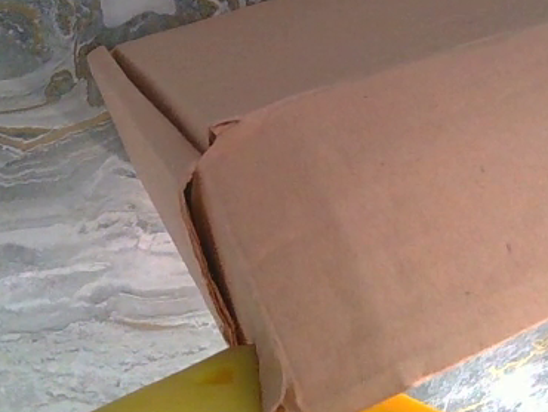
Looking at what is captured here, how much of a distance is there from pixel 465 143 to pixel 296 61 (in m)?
0.034

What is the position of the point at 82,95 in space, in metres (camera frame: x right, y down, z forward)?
(-0.057, -0.033, 0.168)

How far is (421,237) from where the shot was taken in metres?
0.077

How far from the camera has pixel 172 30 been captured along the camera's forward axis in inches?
6.52

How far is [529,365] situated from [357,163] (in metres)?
0.272

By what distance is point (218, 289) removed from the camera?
0.288 feet

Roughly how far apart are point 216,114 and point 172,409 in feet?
0.131

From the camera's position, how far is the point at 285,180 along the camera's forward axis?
3.04 inches

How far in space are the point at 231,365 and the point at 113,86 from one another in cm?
7.8

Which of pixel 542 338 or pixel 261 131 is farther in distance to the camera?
pixel 542 338

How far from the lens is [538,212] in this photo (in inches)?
3.20

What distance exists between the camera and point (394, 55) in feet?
0.302

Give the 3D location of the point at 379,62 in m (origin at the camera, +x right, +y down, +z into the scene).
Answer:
(0.017, -0.022, 0.090)

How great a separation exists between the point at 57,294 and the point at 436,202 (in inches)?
5.78

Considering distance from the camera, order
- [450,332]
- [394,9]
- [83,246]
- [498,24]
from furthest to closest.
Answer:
[83,246] > [394,9] > [498,24] > [450,332]

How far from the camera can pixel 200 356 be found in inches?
8.76

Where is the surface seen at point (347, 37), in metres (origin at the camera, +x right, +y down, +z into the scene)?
(0.014, -0.032, 0.110)

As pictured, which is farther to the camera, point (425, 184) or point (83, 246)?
point (83, 246)

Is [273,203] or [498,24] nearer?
[273,203]

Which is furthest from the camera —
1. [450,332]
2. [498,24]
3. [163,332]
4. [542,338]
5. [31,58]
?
[542,338]

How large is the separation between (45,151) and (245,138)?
11.2 cm

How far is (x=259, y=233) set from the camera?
0.075 meters

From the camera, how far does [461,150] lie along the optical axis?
0.083 metres
